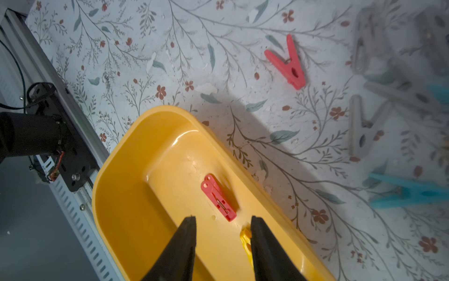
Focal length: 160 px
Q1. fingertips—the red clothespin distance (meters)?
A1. 0.094

